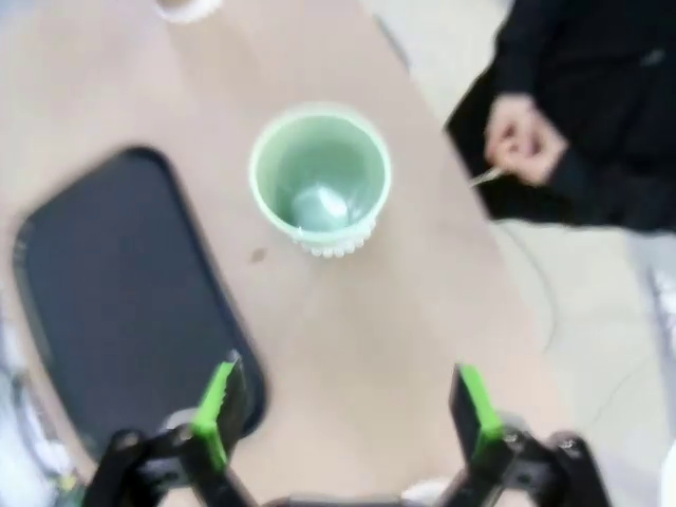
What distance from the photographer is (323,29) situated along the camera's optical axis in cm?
40.7

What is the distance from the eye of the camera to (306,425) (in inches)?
14.97

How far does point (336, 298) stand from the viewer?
38.8cm

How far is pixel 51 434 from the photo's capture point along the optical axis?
36.0 centimetres

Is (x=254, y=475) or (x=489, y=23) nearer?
(x=254, y=475)

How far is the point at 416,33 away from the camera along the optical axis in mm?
1327

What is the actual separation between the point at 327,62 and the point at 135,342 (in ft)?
1.26

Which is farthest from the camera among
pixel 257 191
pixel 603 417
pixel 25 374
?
pixel 603 417

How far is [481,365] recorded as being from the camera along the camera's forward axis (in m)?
0.39

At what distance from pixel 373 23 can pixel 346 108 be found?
0.13 m

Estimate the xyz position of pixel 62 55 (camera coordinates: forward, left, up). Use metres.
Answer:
(0.391, 0.404, 0.309)

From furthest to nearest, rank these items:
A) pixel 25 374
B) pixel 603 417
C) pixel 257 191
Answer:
pixel 603 417 → pixel 25 374 → pixel 257 191

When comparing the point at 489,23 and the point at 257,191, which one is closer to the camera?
the point at 257,191

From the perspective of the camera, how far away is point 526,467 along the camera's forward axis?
8.3 cm

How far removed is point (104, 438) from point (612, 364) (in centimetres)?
171.5

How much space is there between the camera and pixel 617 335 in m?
1.30

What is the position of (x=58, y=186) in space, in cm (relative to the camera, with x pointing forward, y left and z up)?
(38.0, 35.0, 10.1)

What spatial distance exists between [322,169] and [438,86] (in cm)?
121.0

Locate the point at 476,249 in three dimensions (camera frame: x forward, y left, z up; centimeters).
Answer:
(39.8, -14.9, 1.9)

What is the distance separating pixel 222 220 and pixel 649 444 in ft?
6.77

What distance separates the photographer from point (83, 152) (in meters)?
0.38

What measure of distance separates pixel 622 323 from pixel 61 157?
1846 mm
